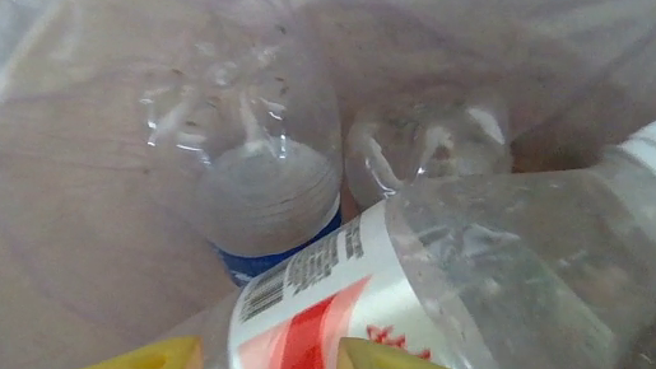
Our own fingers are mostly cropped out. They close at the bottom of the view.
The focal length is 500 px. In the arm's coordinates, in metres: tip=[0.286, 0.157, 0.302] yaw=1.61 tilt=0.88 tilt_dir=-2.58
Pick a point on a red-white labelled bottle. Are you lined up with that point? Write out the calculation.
Red-white labelled bottle: at (392, 308)
Where the gripper would land if it went straight down: (317, 354)
Offset right in the picture: about 0.016 m
Offset up in the picture: about 0.009 m
Picture right, in the arm's axes = (cos(yaw), sin(yaw)) = (cos(1.61), sin(1.61)) = (-0.039, 0.999)
Picture up, in the arm's axes = (-sin(yaw), cos(yaw)) = (-0.999, -0.039)
Move = offset right * picture right + offset up * picture up = 0.016 * (-0.039, 0.999) + 0.009 * (-0.999, -0.039) = (-0.010, 0.016) m
New position = tip + move = (0.286, 0.157) + (-0.010, 0.016) = (0.276, 0.173) m
Distance to move = sqrt((-0.010)^2 + 0.016^2) = 0.019 m
Lined up (within 0.02 m)? 0.019 < 0.02, so yes
